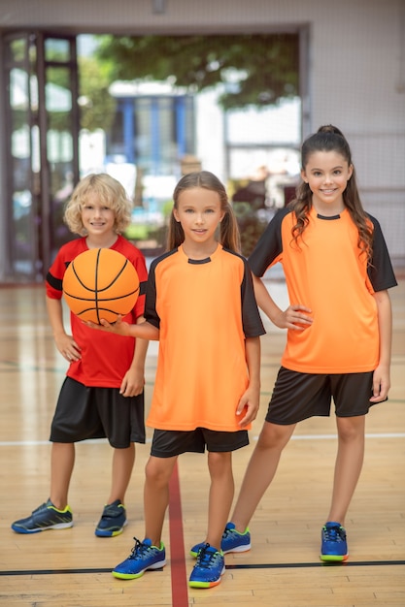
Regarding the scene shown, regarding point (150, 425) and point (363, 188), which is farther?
point (363, 188)

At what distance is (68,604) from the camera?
4.10m

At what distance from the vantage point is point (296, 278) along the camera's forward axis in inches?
178

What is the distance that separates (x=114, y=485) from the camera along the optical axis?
16.9 feet

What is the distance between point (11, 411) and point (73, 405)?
2.84 metres

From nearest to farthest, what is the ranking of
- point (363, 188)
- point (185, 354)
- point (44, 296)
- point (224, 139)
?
point (185, 354) → point (44, 296) → point (363, 188) → point (224, 139)

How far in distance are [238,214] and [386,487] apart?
13.4m

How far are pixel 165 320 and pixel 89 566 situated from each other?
808mm

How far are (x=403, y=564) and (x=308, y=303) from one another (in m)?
0.82

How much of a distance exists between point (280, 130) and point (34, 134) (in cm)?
570

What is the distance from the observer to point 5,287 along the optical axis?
56.4 ft

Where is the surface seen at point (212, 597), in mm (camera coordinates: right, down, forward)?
(26, 798, 4184)

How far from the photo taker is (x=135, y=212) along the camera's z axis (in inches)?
816

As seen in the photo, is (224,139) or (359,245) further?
(224,139)

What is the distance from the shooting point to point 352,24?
18.4 meters

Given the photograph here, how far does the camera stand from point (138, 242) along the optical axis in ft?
66.4

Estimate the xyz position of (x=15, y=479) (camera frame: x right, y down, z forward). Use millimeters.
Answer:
(-720, 677, 5941)

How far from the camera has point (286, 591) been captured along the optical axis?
4248 millimetres

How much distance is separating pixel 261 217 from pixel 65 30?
3.39 m

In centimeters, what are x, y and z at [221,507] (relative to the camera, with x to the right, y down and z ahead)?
(5, 58, 436)

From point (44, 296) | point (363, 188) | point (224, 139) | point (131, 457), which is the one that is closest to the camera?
point (131, 457)

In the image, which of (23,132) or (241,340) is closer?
(241,340)

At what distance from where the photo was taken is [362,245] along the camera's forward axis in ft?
14.6
